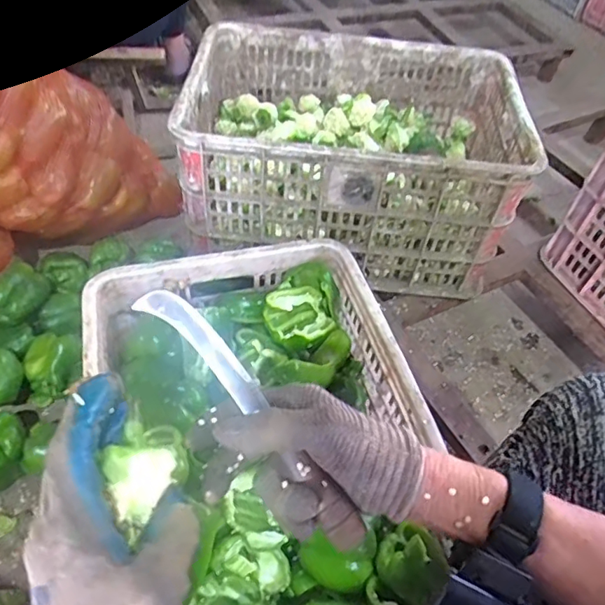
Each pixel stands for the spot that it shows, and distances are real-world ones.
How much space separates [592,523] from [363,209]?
54.6 centimetres

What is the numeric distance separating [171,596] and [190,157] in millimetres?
597

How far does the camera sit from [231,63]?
3.085 ft

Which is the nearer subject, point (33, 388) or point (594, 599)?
point (594, 599)

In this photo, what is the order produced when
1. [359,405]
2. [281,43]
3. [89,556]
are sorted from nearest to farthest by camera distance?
1. [89,556]
2. [359,405]
3. [281,43]

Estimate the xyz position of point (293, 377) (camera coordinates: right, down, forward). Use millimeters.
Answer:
(-11, 85, 601)

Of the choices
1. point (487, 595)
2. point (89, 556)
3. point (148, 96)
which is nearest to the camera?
point (89, 556)

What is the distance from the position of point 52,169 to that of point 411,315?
0.639 meters

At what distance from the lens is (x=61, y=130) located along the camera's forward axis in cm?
85.1

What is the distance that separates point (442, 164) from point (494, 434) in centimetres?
46.8

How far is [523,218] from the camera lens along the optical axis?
1203mm

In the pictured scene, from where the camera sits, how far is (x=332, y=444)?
300 millimetres

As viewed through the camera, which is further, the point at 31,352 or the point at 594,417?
the point at 31,352

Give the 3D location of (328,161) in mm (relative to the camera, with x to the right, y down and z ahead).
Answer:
(36, -192, 715)

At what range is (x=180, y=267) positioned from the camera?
689 mm

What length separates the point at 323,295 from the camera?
718 millimetres

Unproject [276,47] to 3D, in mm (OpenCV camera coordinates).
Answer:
(-44, -441, 911)

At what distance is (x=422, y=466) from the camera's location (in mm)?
314

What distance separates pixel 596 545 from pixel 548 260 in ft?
2.427

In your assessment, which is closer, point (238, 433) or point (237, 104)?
point (238, 433)

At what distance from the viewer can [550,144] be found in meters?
1.182

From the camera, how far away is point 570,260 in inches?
36.01

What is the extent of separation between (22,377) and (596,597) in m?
0.775
